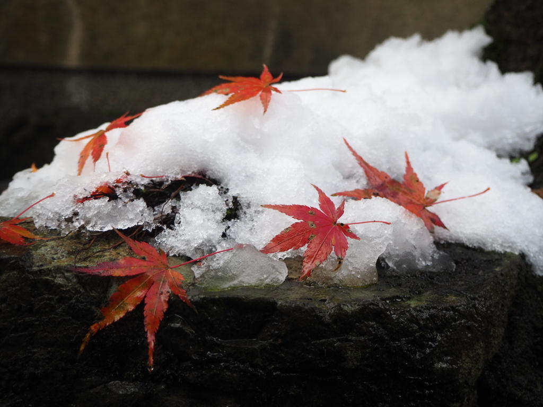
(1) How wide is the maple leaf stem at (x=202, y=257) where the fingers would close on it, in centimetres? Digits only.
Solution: 0.1
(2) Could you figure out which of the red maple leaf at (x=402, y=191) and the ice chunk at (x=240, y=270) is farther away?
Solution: red maple leaf
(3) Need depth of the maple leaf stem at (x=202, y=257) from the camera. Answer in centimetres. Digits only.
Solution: 24.8
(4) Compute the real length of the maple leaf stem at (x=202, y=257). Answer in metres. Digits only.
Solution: 0.031
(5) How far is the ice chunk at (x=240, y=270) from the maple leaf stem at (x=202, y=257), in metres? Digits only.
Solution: 0.019
